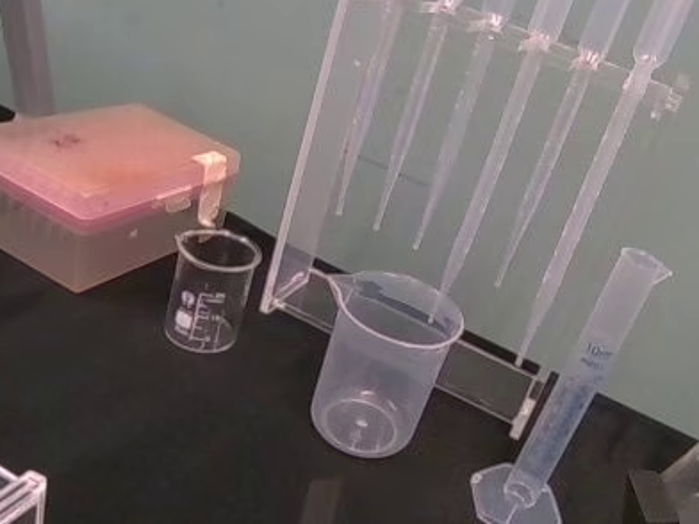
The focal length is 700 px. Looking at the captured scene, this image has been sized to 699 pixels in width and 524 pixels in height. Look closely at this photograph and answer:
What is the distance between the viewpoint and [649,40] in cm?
28.5

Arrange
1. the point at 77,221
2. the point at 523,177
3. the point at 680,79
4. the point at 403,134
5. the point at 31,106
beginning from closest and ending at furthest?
the point at 77,221
the point at 31,106
the point at 680,79
the point at 523,177
the point at 403,134

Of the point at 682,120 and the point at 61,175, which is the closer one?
the point at 61,175

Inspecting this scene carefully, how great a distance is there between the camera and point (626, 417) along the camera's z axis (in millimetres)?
386

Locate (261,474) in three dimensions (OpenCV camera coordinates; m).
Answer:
(-0.035, 0.087, 0.294)

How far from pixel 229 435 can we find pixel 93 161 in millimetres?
159

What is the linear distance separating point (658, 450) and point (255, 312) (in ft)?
0.763

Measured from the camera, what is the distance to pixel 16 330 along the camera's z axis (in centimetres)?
33.3

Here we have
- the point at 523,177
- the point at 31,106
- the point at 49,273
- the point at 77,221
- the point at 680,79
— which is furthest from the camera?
the point at 523,177

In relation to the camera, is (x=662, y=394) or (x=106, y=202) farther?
(x=662, y=394)

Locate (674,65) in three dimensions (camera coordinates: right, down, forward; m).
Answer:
(0.264, -0.161, 0.538)

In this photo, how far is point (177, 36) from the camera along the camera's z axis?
75.8cm

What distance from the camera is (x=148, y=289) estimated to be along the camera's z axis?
15.04 inches

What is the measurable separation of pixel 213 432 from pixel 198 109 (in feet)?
1.761

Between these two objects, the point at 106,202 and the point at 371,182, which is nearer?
the point at 106,202

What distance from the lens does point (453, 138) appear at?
625mm

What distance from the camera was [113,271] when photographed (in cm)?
37.9

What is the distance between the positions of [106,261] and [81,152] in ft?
0.191

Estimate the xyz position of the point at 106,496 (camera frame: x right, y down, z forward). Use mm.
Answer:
(-88, 85, 270)

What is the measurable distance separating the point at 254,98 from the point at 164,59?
0.370ft

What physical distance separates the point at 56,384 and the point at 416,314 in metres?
0.155

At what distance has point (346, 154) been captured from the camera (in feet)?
1.196

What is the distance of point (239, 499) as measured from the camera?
0.281 metres
